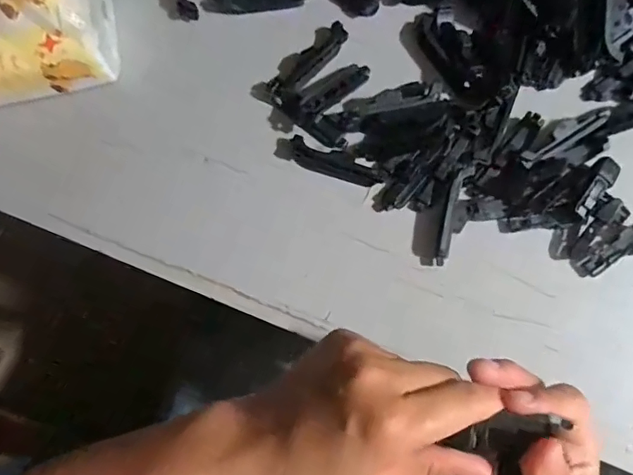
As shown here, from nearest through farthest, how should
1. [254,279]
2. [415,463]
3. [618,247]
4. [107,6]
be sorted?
[415,463] < [618,247] < [107,6] < [254,279]

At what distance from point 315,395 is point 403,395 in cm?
3.8

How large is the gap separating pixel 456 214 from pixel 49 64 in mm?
317

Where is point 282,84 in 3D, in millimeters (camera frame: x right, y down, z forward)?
(-25, -119, 387)

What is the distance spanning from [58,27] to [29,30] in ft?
0.066

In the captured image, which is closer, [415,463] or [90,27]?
[415,463]

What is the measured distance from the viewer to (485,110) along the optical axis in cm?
35.8

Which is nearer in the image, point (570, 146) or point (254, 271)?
point (570, 146)

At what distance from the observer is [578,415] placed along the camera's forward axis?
22.4cm

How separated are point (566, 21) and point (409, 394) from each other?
299mm

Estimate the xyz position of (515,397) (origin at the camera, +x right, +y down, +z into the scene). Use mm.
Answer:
(90, 72, 218)

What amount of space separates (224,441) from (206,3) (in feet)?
1.145

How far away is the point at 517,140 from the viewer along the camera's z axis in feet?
1.178

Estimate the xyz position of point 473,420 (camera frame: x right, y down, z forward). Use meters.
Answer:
(0.069, 0.080, 0.212)

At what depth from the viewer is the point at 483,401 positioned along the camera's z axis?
215 millimetres

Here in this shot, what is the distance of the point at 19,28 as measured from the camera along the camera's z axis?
36.7 centimetres

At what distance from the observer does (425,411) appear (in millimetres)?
204

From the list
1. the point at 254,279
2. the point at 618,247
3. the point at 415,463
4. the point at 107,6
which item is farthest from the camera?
the point at 254,279

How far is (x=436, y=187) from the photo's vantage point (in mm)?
360

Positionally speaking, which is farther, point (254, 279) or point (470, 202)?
point (254, 279)

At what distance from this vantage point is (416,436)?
20.0 centimetres

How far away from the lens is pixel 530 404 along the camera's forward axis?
0.217 meters

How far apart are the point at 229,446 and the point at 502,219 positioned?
0.795 feet
